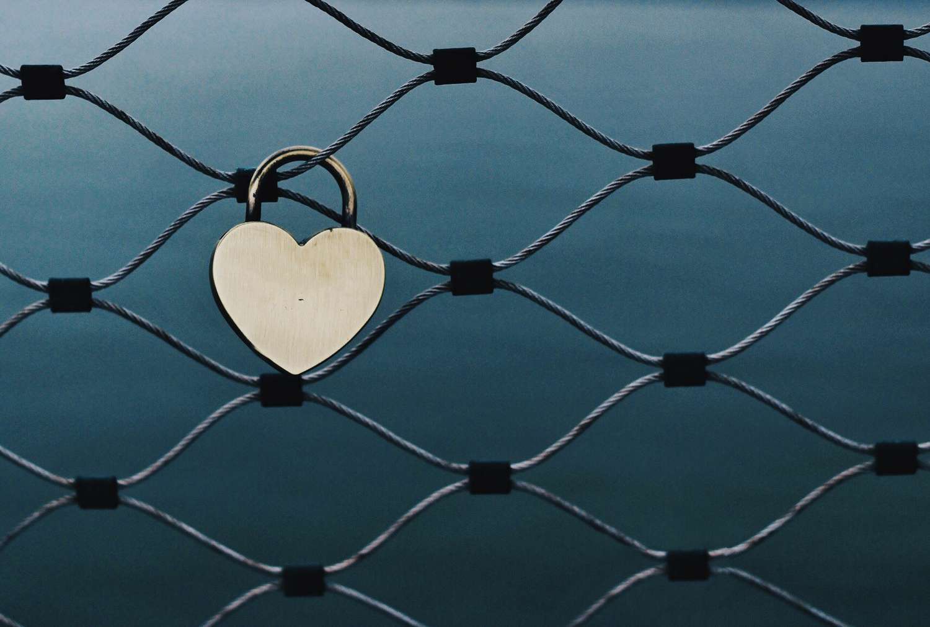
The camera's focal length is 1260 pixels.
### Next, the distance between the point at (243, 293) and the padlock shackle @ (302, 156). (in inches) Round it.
Best guess: 2 inches.

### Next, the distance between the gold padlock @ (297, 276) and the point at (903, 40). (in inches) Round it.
Best guess: 8 inches.

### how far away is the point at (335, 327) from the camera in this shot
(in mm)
Its depth is about 374 millimeters.

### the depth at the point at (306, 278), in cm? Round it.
Its depth is about 37 centimeters.

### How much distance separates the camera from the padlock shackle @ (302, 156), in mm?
It's about 389 millimeters away.

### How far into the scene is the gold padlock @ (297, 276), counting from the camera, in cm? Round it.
Approximately 37 centimeters.

